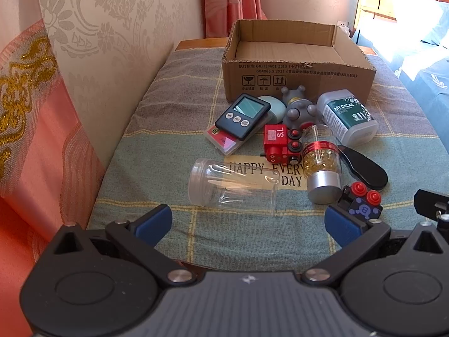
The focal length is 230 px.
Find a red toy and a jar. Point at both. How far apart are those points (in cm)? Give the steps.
Red toy: at (281, 145), depth ≈ 29.3 cm
Jar: at (320, 150), depth ≈ 26.6 cm
Difference in the image plane ≈ 4.3 cm
Depth difference = 29.3 − 26.6 = 2.7 cm
Total distance = √(difference in the image plane² + depth difference²) = √(4.3² + 2.7²) = 5.1 cm
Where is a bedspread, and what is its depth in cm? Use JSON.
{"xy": [161, 143], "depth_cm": 33.3}
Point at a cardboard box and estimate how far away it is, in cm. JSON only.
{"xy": [266, 65], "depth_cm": 33.7}
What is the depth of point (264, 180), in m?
0.291
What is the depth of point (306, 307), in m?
0.046
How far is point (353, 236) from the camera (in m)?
0.101
